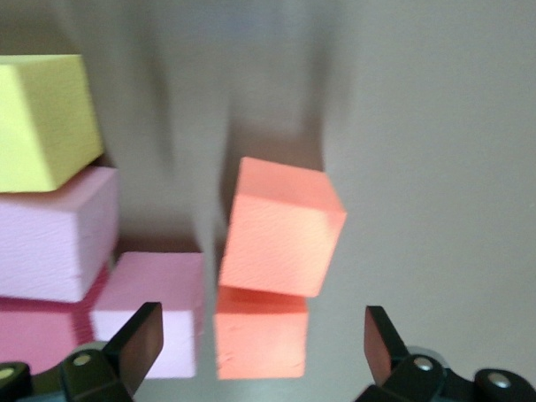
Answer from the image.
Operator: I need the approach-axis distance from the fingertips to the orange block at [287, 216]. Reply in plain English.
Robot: I'd say 1.9 cm.
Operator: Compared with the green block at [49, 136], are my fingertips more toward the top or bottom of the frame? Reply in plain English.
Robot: The fingertips are closer to the bottom edge than the green block at [49, 136].
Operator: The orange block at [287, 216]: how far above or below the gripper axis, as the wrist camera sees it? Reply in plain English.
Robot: Go 4.9 cm up.
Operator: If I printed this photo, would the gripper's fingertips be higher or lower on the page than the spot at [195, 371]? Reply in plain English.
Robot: In the photo, the gripper's fingertips appear higher than the spot at [195, 371].
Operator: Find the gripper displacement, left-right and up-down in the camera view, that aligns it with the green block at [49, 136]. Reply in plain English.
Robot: Shift 10.6 cm left and 8.9 cm up.
